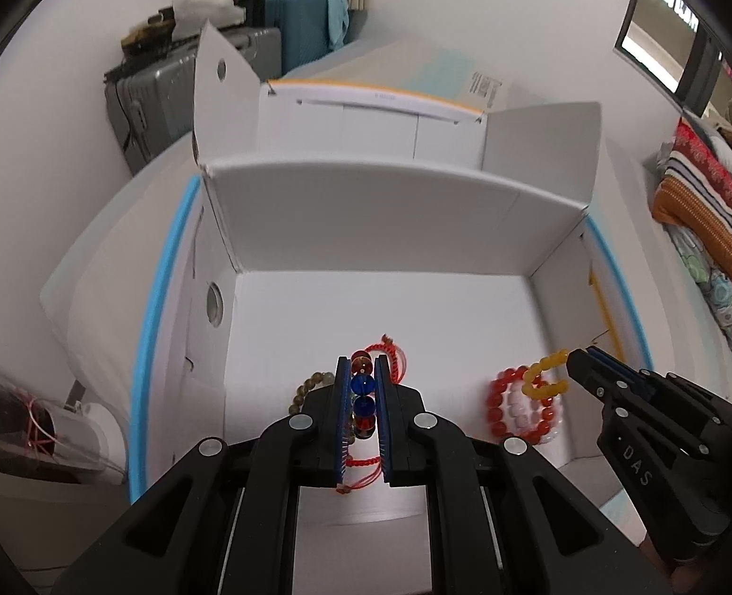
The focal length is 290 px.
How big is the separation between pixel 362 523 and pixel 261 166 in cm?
26.1

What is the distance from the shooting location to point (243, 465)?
0.197ft

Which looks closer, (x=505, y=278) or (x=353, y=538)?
(x=353, y=538)

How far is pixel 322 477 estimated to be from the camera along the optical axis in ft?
0.20

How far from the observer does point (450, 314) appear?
0.883 ft

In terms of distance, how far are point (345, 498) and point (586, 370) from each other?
0.18m

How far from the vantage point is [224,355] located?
8.36 inches

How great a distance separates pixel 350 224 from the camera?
221 millimetres

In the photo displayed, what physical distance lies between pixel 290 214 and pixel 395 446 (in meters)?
0.18

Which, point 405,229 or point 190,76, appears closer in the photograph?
point 405,229

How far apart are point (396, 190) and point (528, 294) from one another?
206 mm

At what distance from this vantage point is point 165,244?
0.410 ft

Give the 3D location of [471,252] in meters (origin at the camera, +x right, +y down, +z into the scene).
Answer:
(0.101, -0.044, 0.265)

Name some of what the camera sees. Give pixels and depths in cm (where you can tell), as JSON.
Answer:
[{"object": "brownish bead bracelet", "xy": [309, 387]}, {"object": "blue edge strip", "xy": [158, 310], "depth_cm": 11.2}]

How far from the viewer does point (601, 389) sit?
110 mm

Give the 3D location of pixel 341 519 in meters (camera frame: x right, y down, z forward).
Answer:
(-0.018, 0.165, 0.170)

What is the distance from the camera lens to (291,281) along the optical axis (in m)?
0.26

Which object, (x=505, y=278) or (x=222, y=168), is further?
(x=505, y=278)
